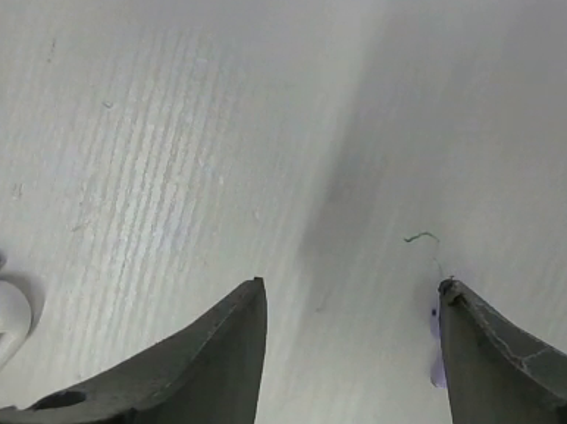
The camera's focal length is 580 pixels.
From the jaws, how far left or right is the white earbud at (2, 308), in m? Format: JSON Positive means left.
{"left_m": 0.107}
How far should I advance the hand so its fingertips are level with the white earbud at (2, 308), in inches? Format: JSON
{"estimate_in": 0.3}
